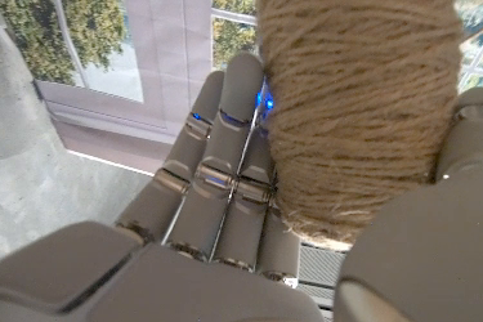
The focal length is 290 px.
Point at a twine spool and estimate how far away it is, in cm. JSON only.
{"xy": [358, 22], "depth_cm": 7.8}
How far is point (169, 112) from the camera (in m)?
0.64
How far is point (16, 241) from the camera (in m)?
0.75
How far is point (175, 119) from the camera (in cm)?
64.7
